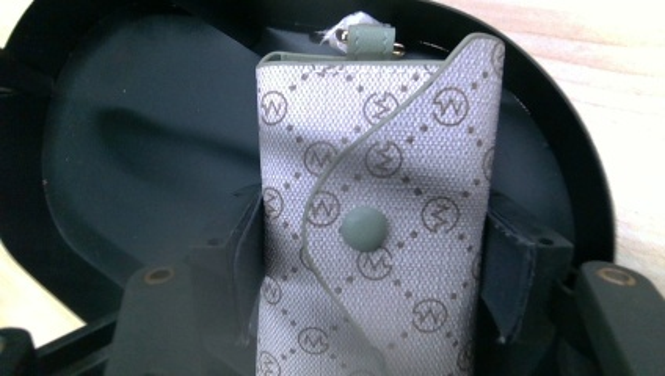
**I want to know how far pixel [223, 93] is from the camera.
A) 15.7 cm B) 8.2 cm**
A

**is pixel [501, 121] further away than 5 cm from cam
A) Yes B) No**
A

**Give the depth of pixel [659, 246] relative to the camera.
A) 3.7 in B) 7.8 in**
A

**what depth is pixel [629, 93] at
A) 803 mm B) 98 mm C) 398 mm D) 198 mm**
B

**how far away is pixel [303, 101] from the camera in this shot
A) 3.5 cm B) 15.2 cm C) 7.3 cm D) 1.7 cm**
C

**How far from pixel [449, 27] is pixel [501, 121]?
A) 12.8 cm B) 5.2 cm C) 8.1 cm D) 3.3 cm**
D

